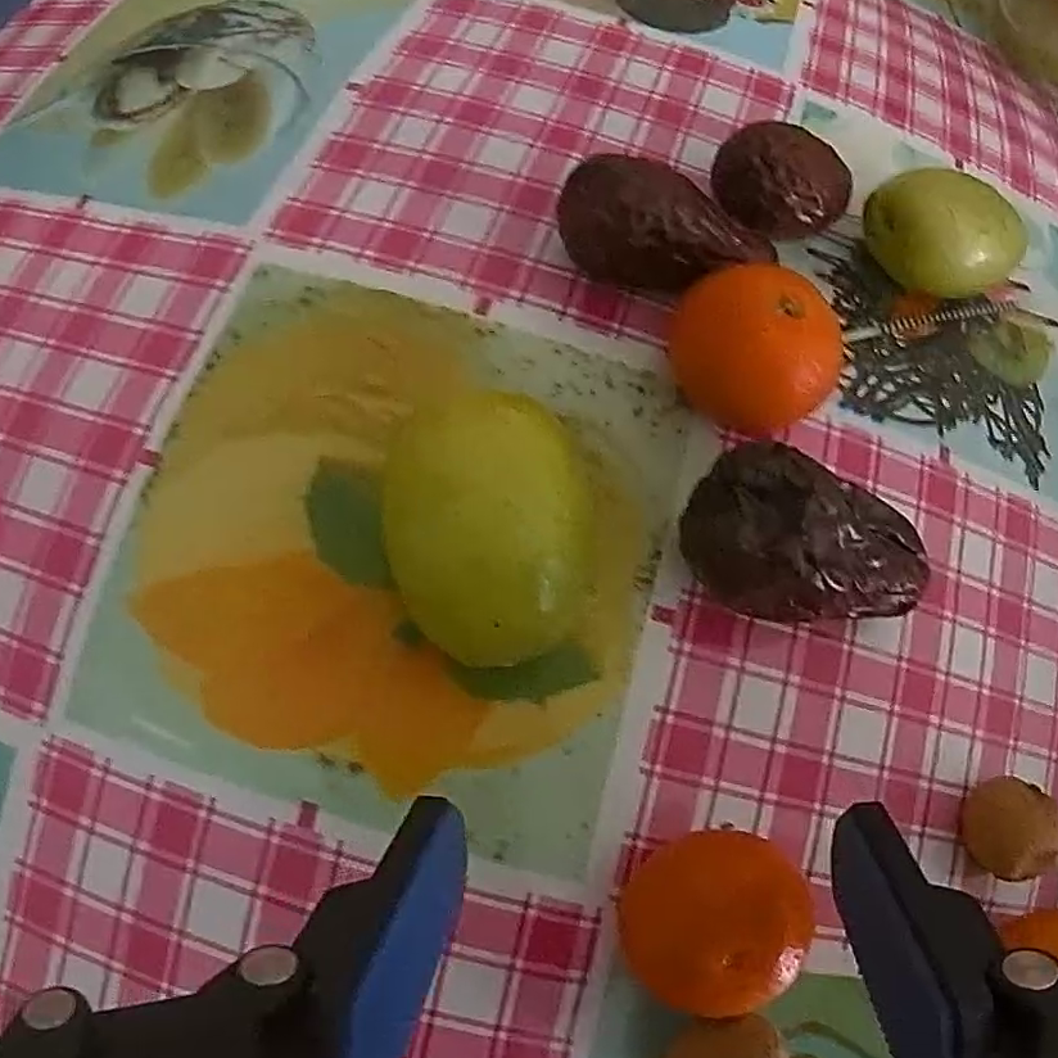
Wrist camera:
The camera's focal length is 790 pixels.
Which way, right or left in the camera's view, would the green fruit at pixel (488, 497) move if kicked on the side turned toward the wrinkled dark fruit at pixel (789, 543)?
left
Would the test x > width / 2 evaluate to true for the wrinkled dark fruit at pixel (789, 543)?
yes
